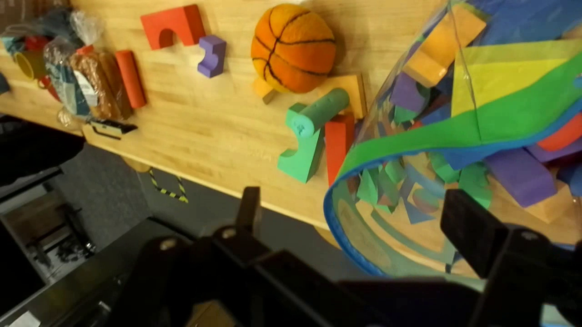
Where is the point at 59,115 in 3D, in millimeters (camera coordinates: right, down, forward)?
(-769, -160, 1103)

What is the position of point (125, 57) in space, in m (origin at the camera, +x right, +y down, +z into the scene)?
(-0.433, -0.278, 0.870)

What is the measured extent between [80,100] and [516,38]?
3.674 ft

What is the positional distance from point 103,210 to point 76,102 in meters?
3.88

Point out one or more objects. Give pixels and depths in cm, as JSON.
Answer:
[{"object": "elongated purple block", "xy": [520, 176], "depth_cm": 35.8}, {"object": "green cylinder", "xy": [320, 114], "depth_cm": 48.4}]

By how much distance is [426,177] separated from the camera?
0.45m

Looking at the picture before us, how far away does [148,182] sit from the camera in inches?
128.78

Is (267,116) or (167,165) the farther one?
(167,165)

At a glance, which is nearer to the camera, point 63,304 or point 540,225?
point 540,225

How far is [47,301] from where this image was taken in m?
2.75

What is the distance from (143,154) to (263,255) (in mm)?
1115

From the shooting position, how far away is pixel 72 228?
503.9 centimetres

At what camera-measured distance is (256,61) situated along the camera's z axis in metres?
0.52

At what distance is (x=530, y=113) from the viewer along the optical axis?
0.27 m

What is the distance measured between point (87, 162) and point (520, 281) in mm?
4543

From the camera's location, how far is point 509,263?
93 millimetres

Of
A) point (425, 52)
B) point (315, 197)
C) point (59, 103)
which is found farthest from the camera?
point (59, 103)

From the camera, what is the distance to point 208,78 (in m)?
0.75
